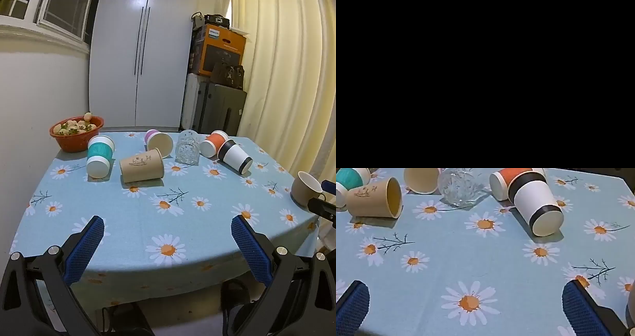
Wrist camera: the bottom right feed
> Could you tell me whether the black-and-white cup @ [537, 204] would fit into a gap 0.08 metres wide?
Yes.
